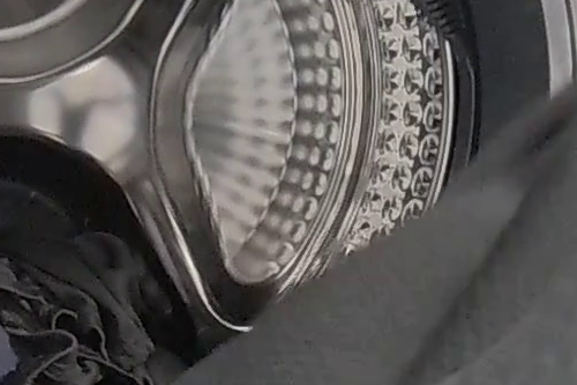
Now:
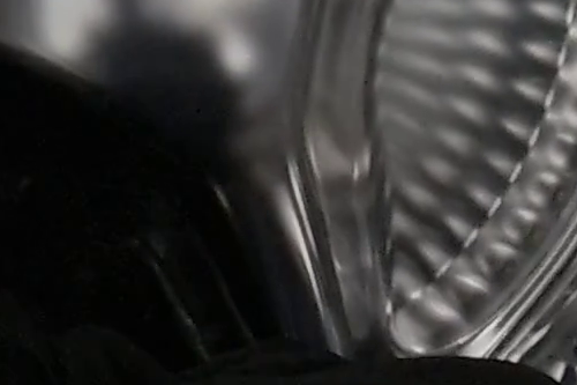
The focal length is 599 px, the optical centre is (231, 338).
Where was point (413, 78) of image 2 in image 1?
[211, 125]
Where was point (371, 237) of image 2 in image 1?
[200, 201]
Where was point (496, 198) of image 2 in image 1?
[270, 180]
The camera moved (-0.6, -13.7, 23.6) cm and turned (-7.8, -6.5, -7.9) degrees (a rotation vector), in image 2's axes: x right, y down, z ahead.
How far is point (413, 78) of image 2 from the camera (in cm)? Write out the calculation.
In image 1: (211, 125)
Lens distortion: too large to triangulate
Estimated depth ≈ 22.1 cm
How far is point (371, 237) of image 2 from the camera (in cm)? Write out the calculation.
In image 1: (200, 201)
Lens distortion: small
With the camera's turn undone = (200, 201) rotated by (7.8, 6.5, 7.9) degrees = (294, 113)
Disparity in y = 113 - 237 = -124 px
Pixels from centre = 113 - 338 = -225 px
Depth = (focal length × move down - pixels from centre × move ahead) / disparity = (599 × (-13.7) - (-225) × 23.6) / (-124) = (-8206.3 - (-5310)) / (-124) = -2896.3 / (-124) = 23.4 cm
